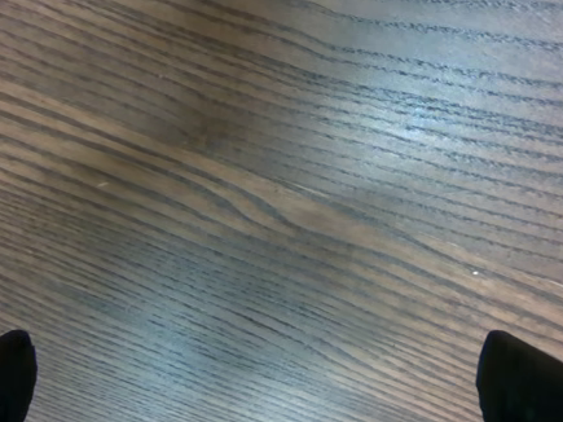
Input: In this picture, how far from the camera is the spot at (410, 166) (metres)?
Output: The spot at (410, 166) sits about 0.159 metres away.
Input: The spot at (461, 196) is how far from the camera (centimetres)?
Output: Somewhere near 16.2 centimetres.
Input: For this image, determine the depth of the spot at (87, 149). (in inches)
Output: About 6.3 inches.
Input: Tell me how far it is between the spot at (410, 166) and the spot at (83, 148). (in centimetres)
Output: It's about 12.6 centimetres.
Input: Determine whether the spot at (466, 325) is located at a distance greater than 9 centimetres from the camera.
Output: Yes.
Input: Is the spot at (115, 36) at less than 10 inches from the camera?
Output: Yes.
